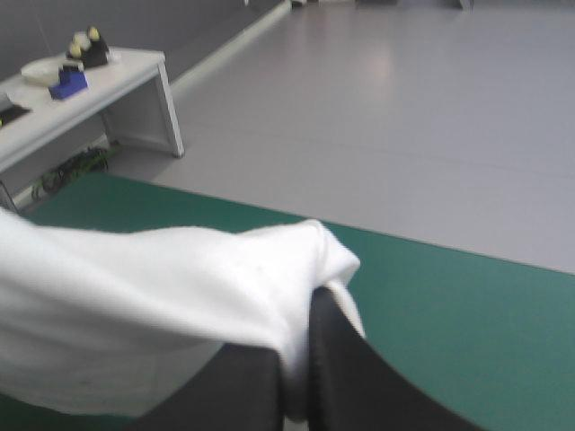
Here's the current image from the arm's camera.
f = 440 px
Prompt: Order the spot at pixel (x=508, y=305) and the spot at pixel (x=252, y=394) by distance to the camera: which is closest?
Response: The spot at pixel (x=252, y=394).

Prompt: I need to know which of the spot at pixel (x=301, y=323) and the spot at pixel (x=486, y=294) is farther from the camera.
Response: The spot at pixel (x=486, y=294).

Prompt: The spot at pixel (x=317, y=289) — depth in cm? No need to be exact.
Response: Roughly 11 cm.

